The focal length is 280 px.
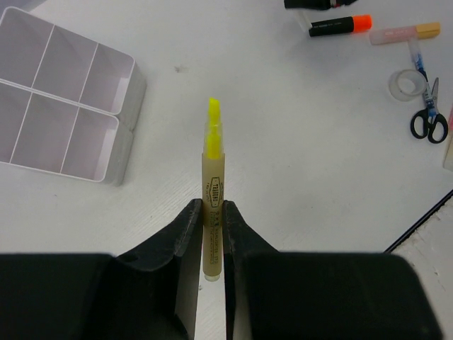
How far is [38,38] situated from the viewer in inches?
14.96

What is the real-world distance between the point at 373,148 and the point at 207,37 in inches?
13.28

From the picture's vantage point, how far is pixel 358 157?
0.446 meters

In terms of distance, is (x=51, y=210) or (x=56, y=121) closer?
(x=56, y=121)

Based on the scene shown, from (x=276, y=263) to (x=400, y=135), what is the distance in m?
0.511

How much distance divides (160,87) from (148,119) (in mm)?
59

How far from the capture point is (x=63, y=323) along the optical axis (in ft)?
0.094

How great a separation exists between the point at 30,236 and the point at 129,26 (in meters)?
0.386

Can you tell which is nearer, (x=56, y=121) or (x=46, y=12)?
(x=56, y=121)

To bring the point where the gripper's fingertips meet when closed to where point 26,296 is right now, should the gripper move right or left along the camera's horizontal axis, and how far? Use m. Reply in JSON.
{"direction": "left", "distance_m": 0.016}

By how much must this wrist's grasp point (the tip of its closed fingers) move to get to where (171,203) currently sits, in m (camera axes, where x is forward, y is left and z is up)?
(0.285, 0.077, -0.029)

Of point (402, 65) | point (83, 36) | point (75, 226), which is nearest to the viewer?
point (83, 36)

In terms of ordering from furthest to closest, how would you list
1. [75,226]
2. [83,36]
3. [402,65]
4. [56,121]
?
[402,65]
[75,226]
[56,121]
[83,36]

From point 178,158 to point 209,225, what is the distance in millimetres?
316

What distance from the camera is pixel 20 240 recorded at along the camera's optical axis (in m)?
0.427

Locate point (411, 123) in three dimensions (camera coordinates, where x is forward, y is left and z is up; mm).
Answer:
(452, -310, 83)

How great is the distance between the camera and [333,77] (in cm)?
46.8

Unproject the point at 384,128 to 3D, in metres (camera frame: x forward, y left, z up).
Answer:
(0.453, -0.266, 0.075)

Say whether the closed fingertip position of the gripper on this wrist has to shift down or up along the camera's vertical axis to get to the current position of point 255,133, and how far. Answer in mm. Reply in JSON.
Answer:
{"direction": "up", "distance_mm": 82}

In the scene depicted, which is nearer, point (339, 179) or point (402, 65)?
point (339, 179)

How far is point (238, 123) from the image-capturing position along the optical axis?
455mm

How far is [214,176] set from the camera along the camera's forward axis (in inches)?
5.10

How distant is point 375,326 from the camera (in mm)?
29

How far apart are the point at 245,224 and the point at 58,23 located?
1.845 feet

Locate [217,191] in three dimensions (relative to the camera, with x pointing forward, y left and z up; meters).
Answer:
(0.133, 0.003, -0.009)

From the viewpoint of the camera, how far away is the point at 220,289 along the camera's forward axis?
0.413m

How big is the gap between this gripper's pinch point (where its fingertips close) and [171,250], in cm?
7.0
